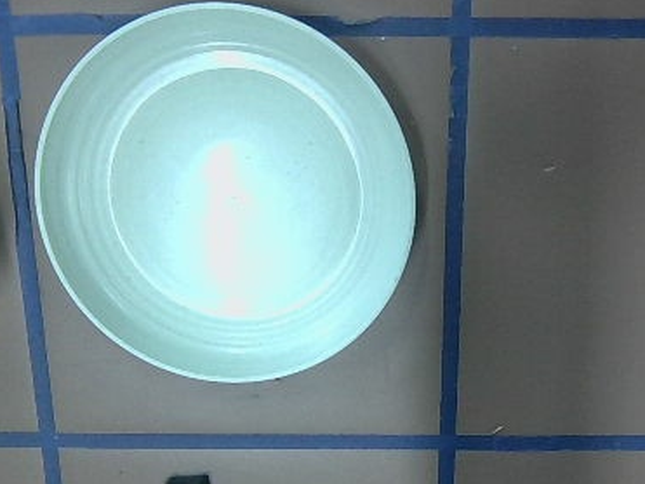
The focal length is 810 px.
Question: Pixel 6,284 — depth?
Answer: 47.9 cm

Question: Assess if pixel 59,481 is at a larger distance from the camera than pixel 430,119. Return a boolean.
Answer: true

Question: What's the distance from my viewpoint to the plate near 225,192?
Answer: 45.0 cm

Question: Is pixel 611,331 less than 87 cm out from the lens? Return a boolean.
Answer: true

